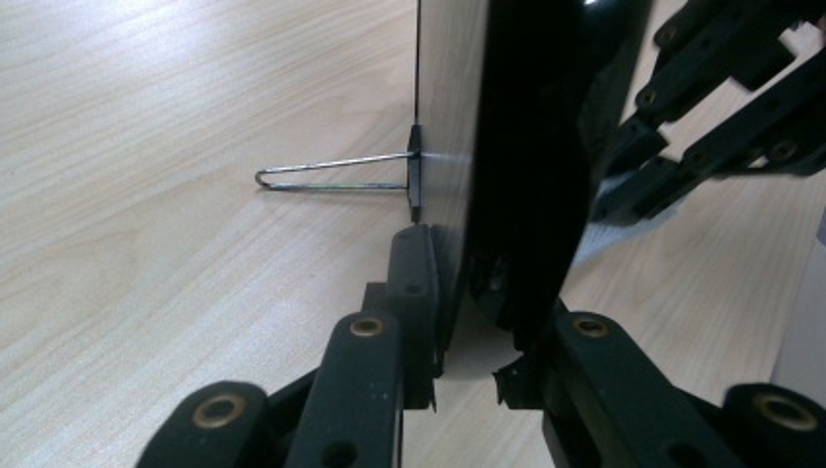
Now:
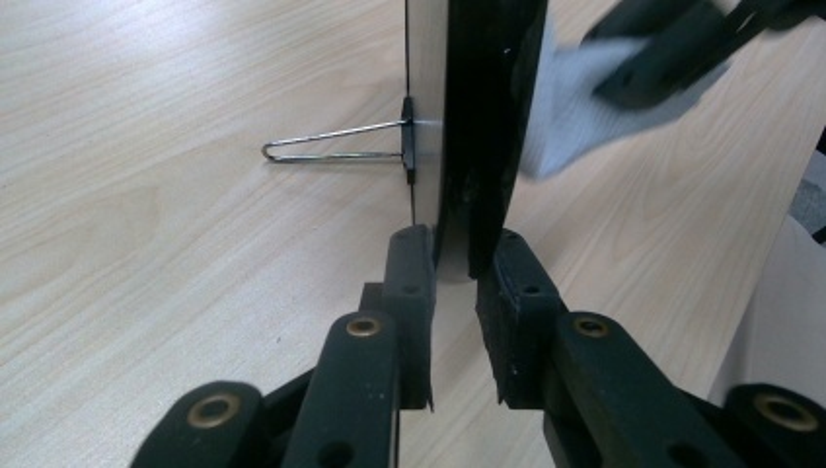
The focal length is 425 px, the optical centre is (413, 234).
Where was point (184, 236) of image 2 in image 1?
[165, 288]
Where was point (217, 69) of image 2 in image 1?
[205, 95]
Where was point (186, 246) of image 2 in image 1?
[168, 299]
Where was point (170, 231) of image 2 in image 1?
[150, 281]
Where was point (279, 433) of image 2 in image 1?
on the gripper
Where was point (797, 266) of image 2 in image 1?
out of view
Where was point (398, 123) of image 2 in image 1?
[404, 155]
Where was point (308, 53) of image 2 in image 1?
[305, 77]
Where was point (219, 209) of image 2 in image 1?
[206, 255]
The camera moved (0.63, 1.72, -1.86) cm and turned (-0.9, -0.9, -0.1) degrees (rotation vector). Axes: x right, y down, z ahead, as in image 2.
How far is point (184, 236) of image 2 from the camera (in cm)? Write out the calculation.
Same point in image 1: (165, 288)
Lens distortion: small
With the camera's turn undone = (165, 288) rotated by (0.9, 0.9, 0.1) degrees = (174, 280)
Shift in y = 280 - 236 = 44 px
Pixels from centre = 280 - 234 = 46 px
Depth = (focal length × move down - pixels from centre × move ahead) / shift = (425 × 1.72 - 46 × (-1.86)) / 44 = (731 - (-85.56)) / 44 = 816.56 / 44 = 18.6 cm
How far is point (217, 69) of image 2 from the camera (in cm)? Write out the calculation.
Same point in image 1: (205, 95)
Lens distortion: small
With the camera's turn undone = (205, 95) rotated by (0.9, 0.9, 0.1) degrees = (212, 88)
Shift in y = 88 - 69 = 19 px
Pixels from centre = 88 - 234 = -146 px
Depth = (focal length × move down - pixels from centre × move ahead) / shift = (425 × 1.72 - (-146) × (-1.86)) / 19 = (731 - 271.56) / 19 = 459.44 / 19 = 24.2 cm
